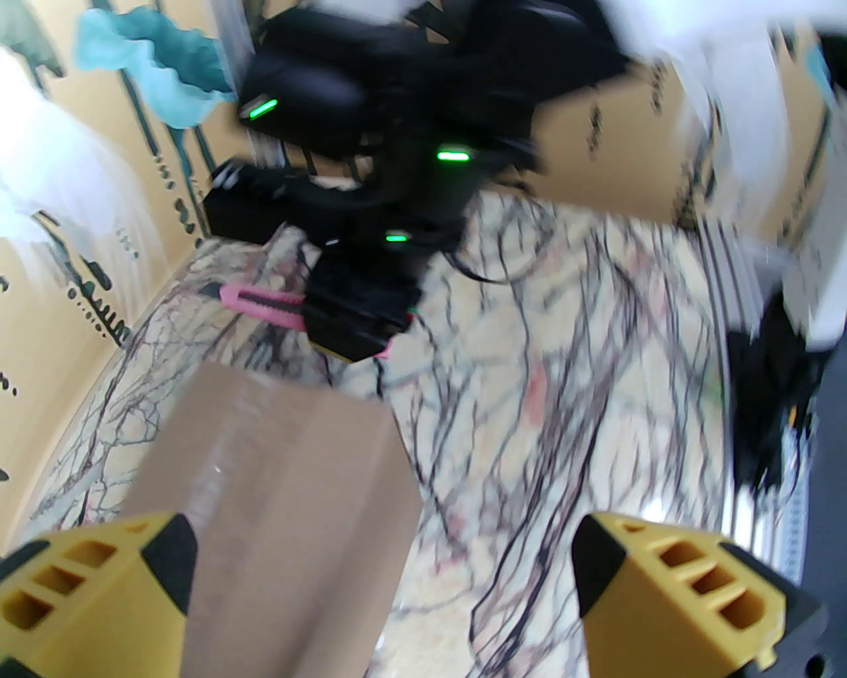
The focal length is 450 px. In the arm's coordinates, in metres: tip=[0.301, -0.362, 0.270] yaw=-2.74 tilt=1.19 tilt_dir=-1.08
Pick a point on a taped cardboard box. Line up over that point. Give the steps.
Taped cardboard box: at (292, 481)
Where the gripper would land: (432, 602)
Gap right in the picture ≈ -0.053 m
Gap up in the picture ≈ 0.049 m
Picture right, in the arm's axes = (cos(yaw), sin(yaw)) = (cos(-2.74), sin(-2.74)) = (-0.920, -0.391)
Picture up, in the arm's axes = (-sin(yaw), cos(yaw)) = (0.391, -0.920)
Move = gap right · picture right + gap up · picture up = -0.053 · (-0.920, -0.391) + 0.049 · (0.391, -0.920) = (0.068, -0.024) m
Target = tip + move = (0.301, -0.362) + (0.068, -0.024) = (0.369, -0.386) m
Distance to move = √(0.068² + (-0.024)²) = 0.072 m
Lined up before the move (within 0.02 m)? 0.072 ≥ 0.02, so no
